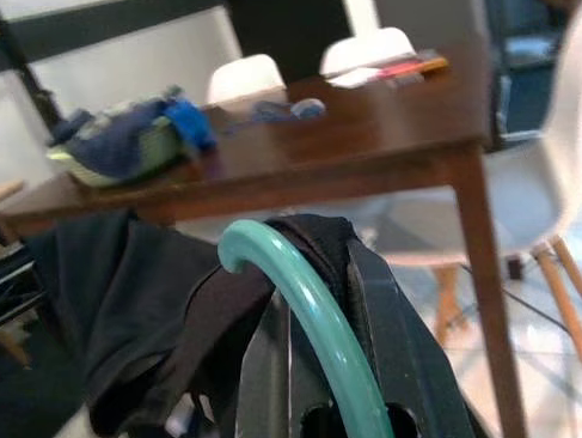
depth difference (the spot at (427, 89) farther than the spot at (369, 286)) (mm) ... 799
relative depth the spot at (98, 135) wrt the spot at (313, 255) (mm) ... 801
the spot at (4, 223) / the spot at (320, 168) distance (mm) ... 753
the spot at (320, 168) depth (from camera) (mm) ... 710
